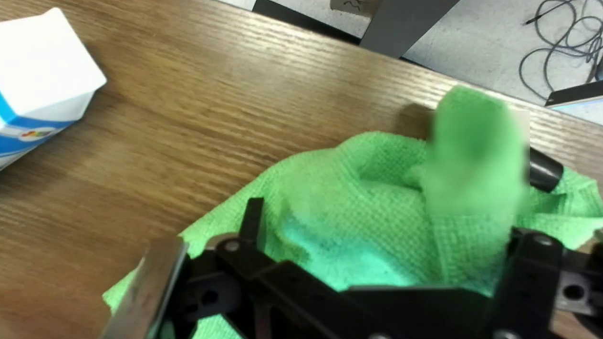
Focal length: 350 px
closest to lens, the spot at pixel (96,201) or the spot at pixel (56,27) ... the spot at pixel (56,27)
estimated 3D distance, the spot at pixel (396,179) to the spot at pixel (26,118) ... 7 in
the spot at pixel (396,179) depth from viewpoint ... 6 in
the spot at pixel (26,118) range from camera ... 6 in
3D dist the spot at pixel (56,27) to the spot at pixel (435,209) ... 8 in
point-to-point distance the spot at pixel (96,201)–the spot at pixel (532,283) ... 8 in
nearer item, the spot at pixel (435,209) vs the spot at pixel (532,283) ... the spot at pixel (532,283)
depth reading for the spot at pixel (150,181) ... 8 in
